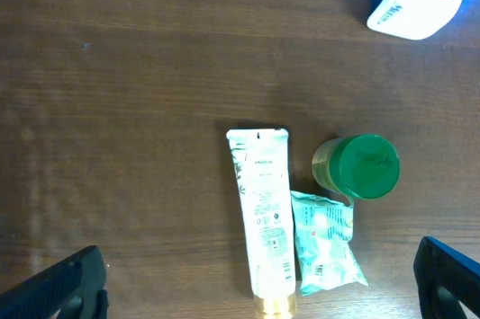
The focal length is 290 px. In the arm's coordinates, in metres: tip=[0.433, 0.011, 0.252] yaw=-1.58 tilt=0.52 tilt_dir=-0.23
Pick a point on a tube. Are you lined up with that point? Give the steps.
Tube: at (258, 145)
Going straight down, the gripper lands at: (225, 196)
Error right in the picture ≈ 0.038 m
Error up in the picture ≈ 0.061 m
Picture right, in the arm's axes = (cos(yaw), sin(yaw)) = (cos(-1.58), sin(-1.58)) = (-0.009, -1.000)
Picture up, in the arm's axes = (-sin(yaw), cos(yaw)) = (1.000, -0.009)
Move = error right × picture right + error up × picture up = 0.038 × (-0.009, -1.000) + 0.061 × (1.000, -0.009) = (0.061, -0.039) m
Target = tip + move = (0.433, 0.011) + (0.061, -0.039) = (0.494, -0.028) m
Distance to move = √(0.061² + (-0.039)²) = 0.072 m
Lined up (within 0.02 m)? 0.072 ≥ 0.02, so no
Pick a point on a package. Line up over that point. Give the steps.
Package: at (322, 216)
Going straight down, the gripper lands at: (225, 196)
Error right in the picture ≈ 0.110 m
Error up in the picture ≈ -0.019 m
Picture right, in the arm's axes = (cos(yaw), sin(yaw)) = (cos(-1.58), sin(-1.58)) = (-0.009, -1.000)
Picture up, in the arm's axes = (-sin(yaw), cos(yaw)) = (1.000, -0.009)
Move = error right × picture right + error up × picture up = 0.110 × (-0.009, -1.000) + (-0.019) × (1.000, -0.009) = (-0.020, -0.110) m
Target = tip + move = (0.433, 0.011) + (-0.020, -0.110) = (0.413, -0.099) m
Distance to move = √((-0.020)² + (-0.110)²) = 0.112 m
Lined up before the move (within 0.02 m)? 0.112 ≥ 0.02, so no
